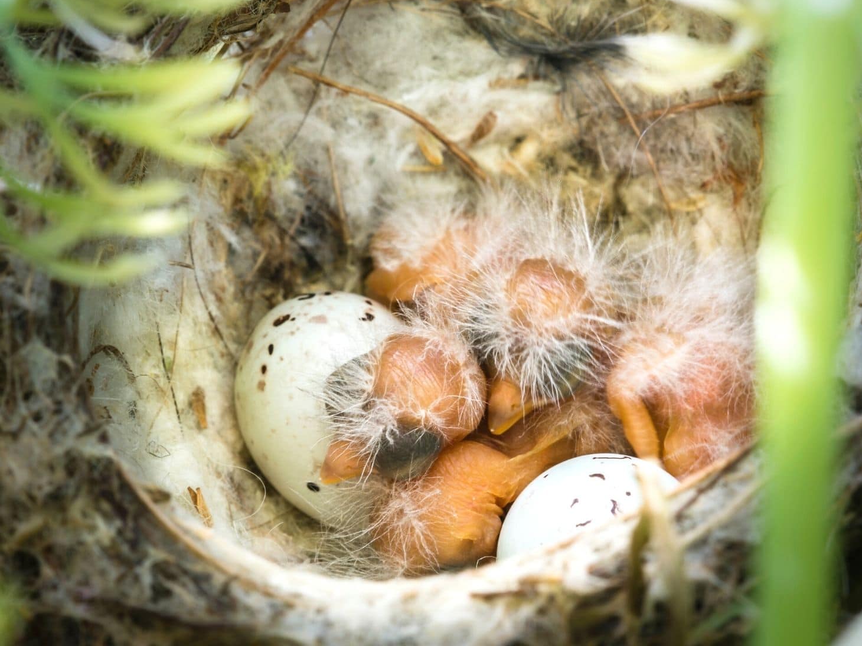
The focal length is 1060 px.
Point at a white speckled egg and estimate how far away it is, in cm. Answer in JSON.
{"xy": [298, 387], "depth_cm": 7.4}
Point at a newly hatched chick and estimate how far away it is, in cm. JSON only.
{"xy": [486, 485], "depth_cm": 7.4}
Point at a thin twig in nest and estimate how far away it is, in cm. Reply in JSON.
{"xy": [408, 112], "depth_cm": 9.0}
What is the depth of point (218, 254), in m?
0.08
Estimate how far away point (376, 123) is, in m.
0.09
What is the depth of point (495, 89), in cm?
9.2
